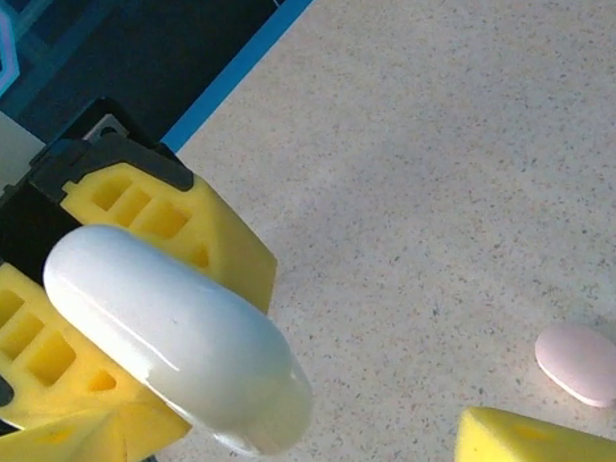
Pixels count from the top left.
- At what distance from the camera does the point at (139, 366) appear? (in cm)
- 9.3 cm
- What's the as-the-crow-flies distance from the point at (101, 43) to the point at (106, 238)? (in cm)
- 67.3 cm
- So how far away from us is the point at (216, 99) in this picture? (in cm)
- 76.4 cm
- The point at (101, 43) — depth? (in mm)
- 684 mm
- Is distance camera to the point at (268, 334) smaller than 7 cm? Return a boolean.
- false
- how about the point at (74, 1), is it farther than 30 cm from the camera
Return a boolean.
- true
